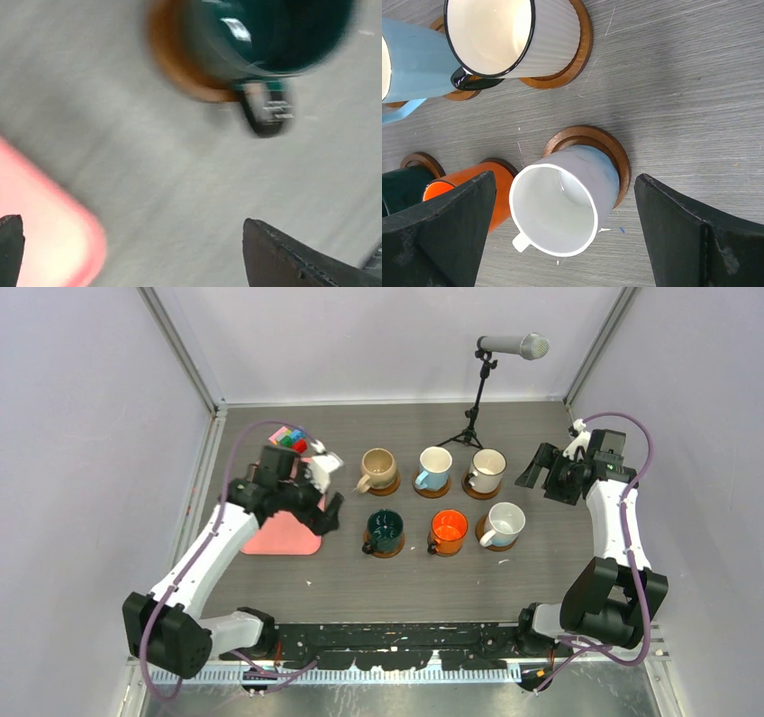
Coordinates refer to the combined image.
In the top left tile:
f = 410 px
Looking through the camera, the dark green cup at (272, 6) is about 11.7 inches away.
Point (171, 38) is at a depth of 11.6 inches.
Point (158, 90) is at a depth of 12.1 inches.
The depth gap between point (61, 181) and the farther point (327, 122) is 1.7 inches.
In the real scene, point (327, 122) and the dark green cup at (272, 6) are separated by 4.0 inches, point to point.
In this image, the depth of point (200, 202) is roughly 12.5 inches.
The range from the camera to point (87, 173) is 11.7 inches.
